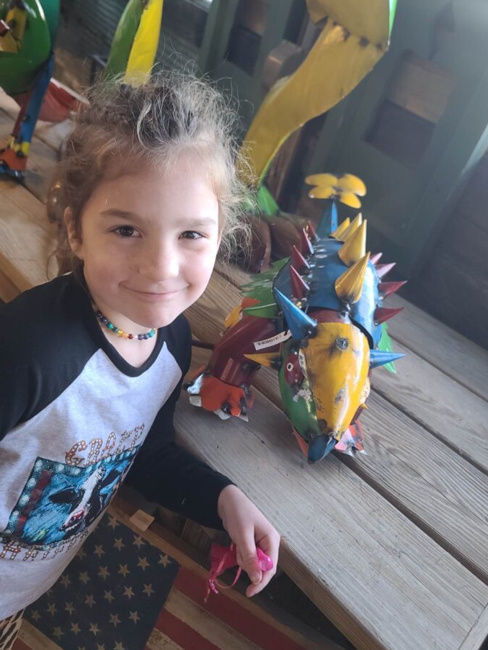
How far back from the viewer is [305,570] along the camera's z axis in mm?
811

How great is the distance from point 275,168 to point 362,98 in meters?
0.33

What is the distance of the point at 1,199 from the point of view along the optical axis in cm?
139

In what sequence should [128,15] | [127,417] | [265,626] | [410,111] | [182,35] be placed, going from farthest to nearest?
1. [182,35]
2. [410,111]
3. [128,15]
4. [265,626]
5. [127,417]

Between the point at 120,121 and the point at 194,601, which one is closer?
the point at 120,121

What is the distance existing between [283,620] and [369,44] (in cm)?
104

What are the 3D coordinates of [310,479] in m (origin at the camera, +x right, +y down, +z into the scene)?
(0.10, 0.24, 0.93)

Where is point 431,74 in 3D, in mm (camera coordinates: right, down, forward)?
(447, -599, 1433)

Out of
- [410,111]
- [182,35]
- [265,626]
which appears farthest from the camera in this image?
[182,35]

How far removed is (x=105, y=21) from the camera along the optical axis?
8.02 feet

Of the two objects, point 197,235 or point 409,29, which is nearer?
point 197,235

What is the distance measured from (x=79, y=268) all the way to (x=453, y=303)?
108 cm

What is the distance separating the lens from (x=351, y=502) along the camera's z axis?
0.92m

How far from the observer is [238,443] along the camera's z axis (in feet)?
3.17

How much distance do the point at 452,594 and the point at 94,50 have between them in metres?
2.51

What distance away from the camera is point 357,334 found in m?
0.86

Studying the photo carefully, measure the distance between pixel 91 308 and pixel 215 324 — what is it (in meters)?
0.48

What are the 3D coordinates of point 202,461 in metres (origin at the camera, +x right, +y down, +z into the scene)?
(-0.06, 0.21, 0.91)

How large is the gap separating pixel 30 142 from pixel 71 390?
1073mm

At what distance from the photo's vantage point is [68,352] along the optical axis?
0.71 meters

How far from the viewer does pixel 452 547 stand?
2.90 ft

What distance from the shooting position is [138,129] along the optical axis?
670mm

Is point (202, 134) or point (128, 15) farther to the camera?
point (128, 15)
